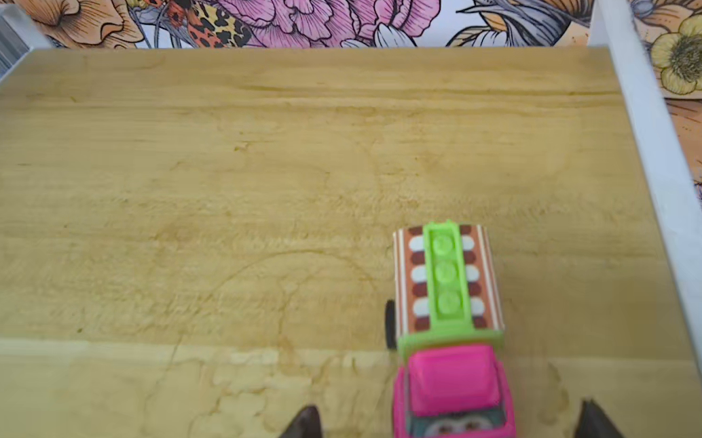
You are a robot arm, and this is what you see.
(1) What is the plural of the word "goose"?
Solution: Geese
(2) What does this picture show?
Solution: A small toy truck with a pink cab and a green and striped back sits on a wooden surface, with a colourful floral pattern behind it.
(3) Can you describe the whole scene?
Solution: A toy truck with a bright pink cab and a lime green strip along its striped back stands on a light wooden surface marked with faint rings and stains. White edging runs along the right side, and a bold flower print fills the background. Dark, blurry gripper tips show at the bottom edge.
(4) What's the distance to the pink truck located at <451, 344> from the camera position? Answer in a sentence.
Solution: The camera depth at the pink truck located at <451, 344> is 10.4 centimetres.
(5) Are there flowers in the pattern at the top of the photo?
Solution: Yes, there are.
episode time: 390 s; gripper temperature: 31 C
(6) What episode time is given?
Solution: 390 s
